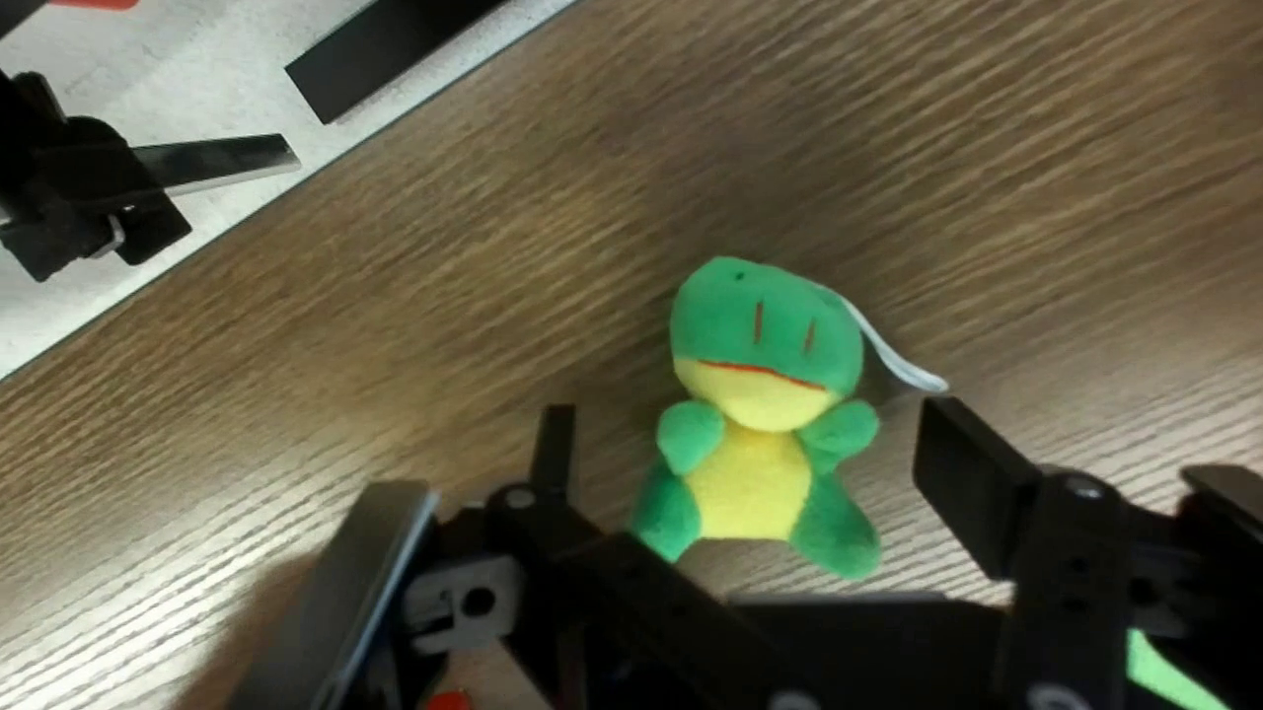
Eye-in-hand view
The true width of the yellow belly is 0.027 m.
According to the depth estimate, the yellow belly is 0.152 m from the camera.
